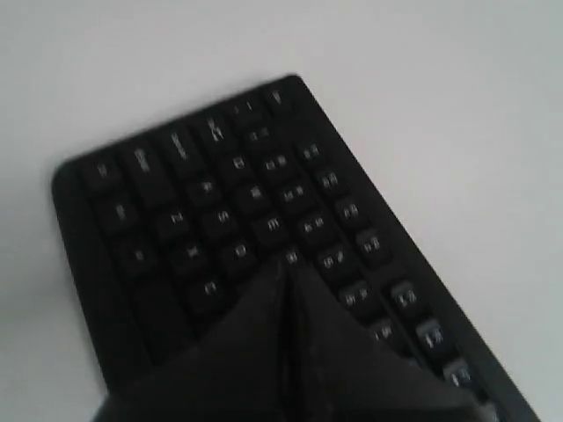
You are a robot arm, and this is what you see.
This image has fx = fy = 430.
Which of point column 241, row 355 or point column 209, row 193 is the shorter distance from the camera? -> It looks like point column 241, row 355 is nearer.
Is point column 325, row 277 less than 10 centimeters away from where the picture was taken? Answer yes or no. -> no
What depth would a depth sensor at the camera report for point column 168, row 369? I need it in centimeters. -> Roughly 6.4 centimeters from the viewpoint.
